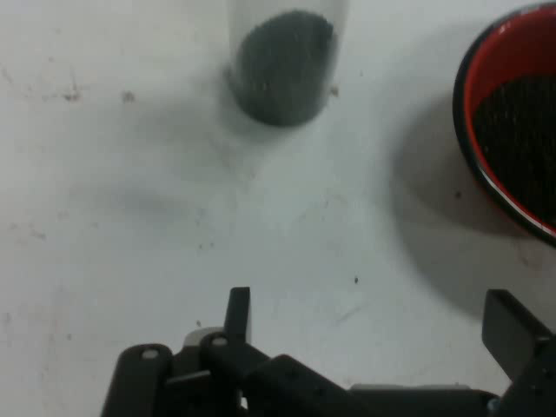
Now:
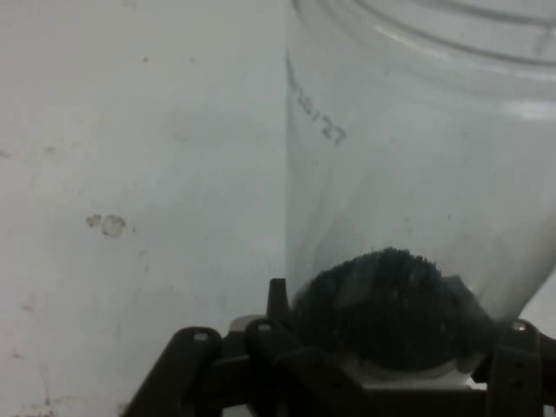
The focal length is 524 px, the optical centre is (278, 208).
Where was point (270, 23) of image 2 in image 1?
out of view
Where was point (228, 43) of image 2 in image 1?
out of view
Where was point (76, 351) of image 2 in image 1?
[94, 61]
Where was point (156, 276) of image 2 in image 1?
[149, 19]
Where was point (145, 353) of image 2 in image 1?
[141, 66]
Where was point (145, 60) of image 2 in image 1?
out of view
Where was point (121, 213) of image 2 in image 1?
out of view
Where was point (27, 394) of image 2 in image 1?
[61, 84]
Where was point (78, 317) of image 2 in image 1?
[94, 41]
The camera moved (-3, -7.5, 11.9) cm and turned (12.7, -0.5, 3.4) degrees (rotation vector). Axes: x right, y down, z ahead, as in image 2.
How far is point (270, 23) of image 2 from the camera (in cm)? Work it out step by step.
Match in image 1: out of view, so can't triangulate
Depth ≈ 36.5 cm
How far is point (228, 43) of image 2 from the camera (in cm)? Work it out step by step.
Match in image 1: out of view, so can't triangulate
Depth ≈ 35.3 cm
